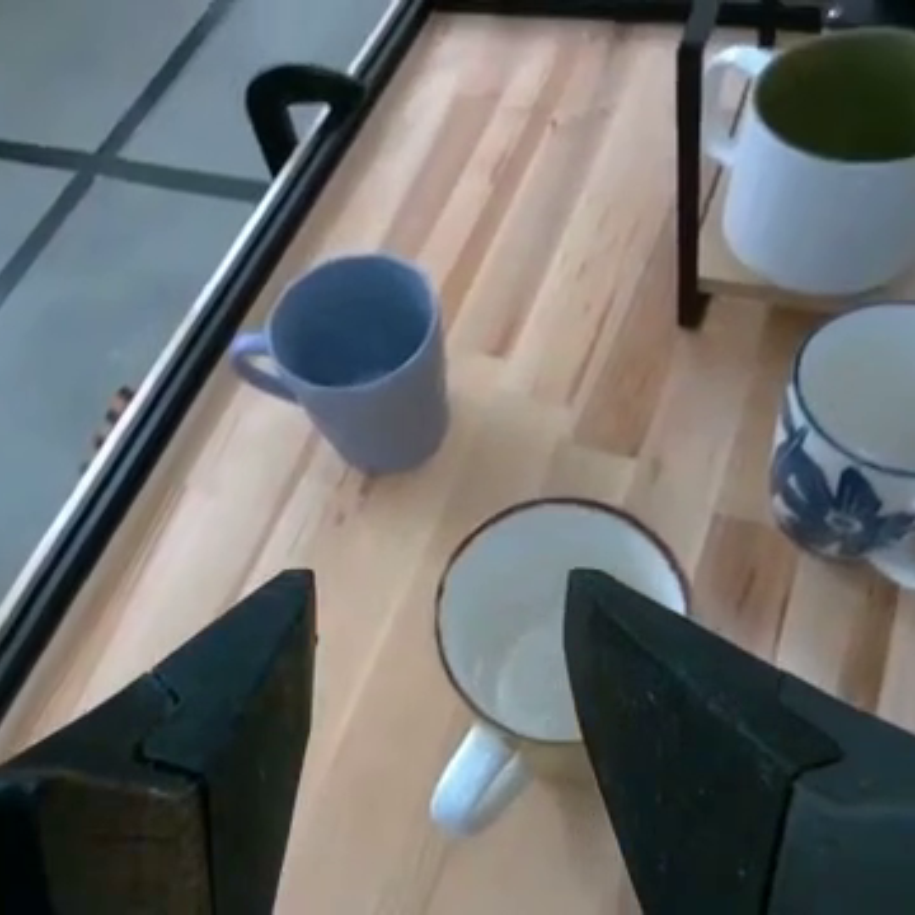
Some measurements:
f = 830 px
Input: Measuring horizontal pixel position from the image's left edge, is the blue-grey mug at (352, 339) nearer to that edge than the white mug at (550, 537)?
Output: yes
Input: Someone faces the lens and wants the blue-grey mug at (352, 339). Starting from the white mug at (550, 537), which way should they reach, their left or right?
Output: right
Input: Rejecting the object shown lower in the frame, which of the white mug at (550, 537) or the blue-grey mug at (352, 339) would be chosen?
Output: the blue-grey mug
